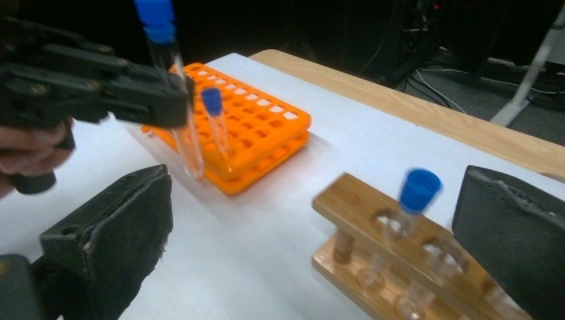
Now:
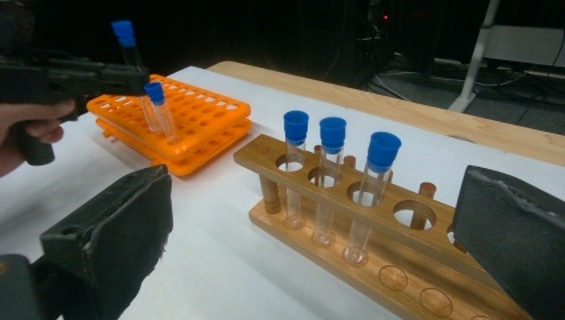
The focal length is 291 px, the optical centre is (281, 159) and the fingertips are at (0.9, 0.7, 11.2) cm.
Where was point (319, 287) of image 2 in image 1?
out of view
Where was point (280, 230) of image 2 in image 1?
[351, 287]
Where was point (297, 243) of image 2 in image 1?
[375, 310]
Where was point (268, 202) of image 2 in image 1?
[339, 251]
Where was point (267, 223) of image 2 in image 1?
[334, 275]
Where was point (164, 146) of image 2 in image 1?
[214, 159]
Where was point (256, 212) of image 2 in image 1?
[321, 258]
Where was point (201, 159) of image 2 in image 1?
[253, 176]
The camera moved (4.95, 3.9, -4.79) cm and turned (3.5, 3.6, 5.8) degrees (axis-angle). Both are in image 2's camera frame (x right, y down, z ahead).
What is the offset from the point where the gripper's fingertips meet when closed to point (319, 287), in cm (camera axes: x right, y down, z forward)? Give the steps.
Match in image 1: out of view, so can't triangulate
Estimated depth ≈ 22.5 cm
Right of the camera = (x − centre x) × depth / focal length = (319 − 281) × 22.5 / 291 = 2.9 cm
Down from the camera = (y − centre y) × depth / focal length = (287 − 159) × 22.5 / 291 = 9.9 cm
Offset = (right, down, depth) − fingertips = (2.9, 9.9, 22.5) − (0.9, 0.7, 11.2) = (2.0, 9.2, 11.3) cm
Between the fingers? no
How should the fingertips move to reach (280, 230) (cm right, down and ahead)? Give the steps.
Match in image 1: (351, 287)
Lens distortion: small
With the camera's turn undone = (351, 287) rotated by (-3.5, -3.6, -5.8) degrees = (347, 300)
Parallax in y = 300 − 230 = 70 px
Pixels from centre = 300 − 159 = 141 px
Depth = (focal length × move down − pixels from centre × move ahead) / parallax = (291 × 3.9 − 141 × (-4.79)) / 70 = (1134.9 − (-675.39)) / 70 = 1810.29 / 70 = 25.9 cm
Right of the camera = (x − centre x) × depth / focal length = (280 − 281) × 25.9 / 291 = -0.1 cm
Down from the camera = (y − centre y) × depth / focal length = (230 − 159) × 25.9 / 291 = 6.3 cm
Offset = (right, down, depth) − fingertips = (-0.1, 6.3, 25.9) − (0.9, 0.7, 11.2) = (-1.0, 5.6, 14.7) cm
Between the fingers? no
